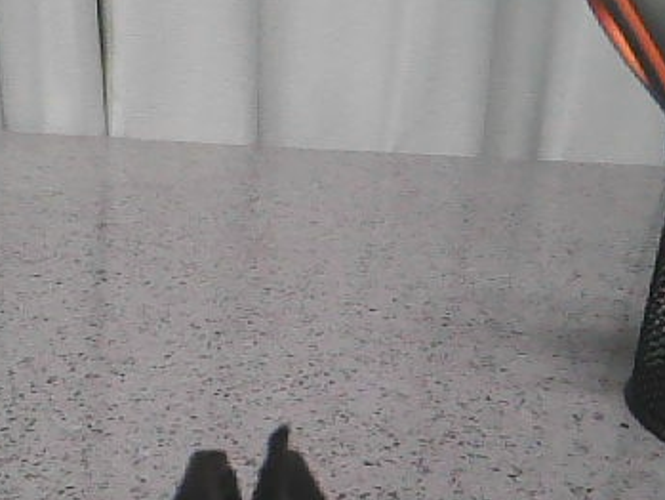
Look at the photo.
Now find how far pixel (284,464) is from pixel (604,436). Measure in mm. ~247 mm
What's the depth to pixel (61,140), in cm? ~62.1 cm
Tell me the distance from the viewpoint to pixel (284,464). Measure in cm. ~10.6 cm
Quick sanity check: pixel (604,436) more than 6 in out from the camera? yes
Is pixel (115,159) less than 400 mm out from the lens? no
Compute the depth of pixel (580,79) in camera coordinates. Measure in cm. ~65.7 cm
